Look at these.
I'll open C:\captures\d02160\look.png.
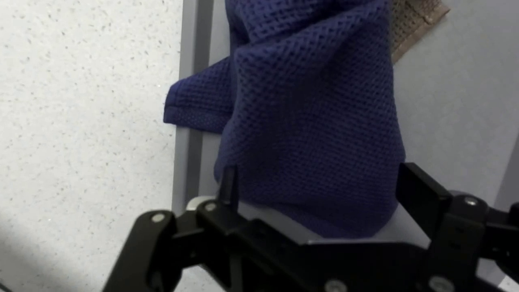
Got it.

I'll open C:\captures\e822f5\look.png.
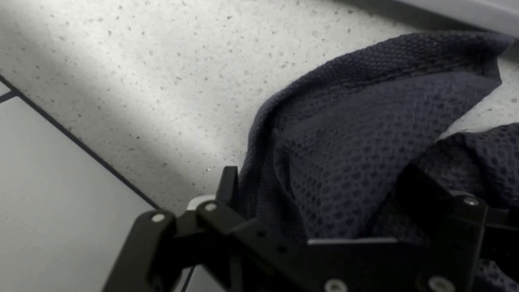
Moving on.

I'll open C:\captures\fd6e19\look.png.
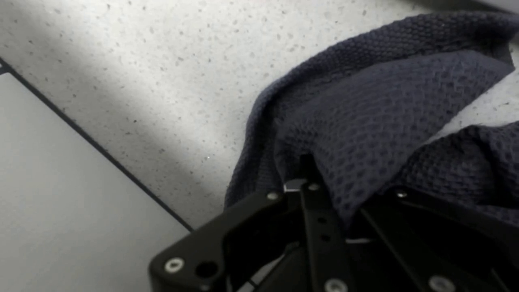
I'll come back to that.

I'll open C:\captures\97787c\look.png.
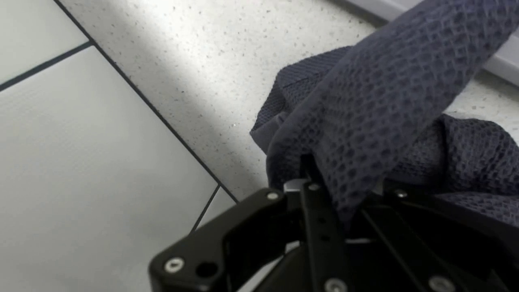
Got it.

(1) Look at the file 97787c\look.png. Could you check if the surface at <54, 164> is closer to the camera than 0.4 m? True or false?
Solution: true
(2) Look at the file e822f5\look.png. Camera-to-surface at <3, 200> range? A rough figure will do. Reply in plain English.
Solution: I'd estimate 0.19 m.
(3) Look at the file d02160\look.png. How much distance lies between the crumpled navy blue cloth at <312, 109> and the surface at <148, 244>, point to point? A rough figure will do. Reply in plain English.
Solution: Looks like 0.13 m.
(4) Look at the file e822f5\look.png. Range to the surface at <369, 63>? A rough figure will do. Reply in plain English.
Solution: Around 0.15 m.
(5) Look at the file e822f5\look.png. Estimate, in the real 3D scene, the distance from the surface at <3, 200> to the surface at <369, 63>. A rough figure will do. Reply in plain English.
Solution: Approximately 0.24 m.
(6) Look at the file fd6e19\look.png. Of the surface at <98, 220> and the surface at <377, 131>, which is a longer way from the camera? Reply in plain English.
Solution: The farther one is the surface at <98, 220>.
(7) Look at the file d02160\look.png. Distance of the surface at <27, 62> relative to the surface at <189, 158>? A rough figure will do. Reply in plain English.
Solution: 0.17 m
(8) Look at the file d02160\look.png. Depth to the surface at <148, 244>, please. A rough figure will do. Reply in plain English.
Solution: The surface at <148, 244> sits about 0.09 m away.
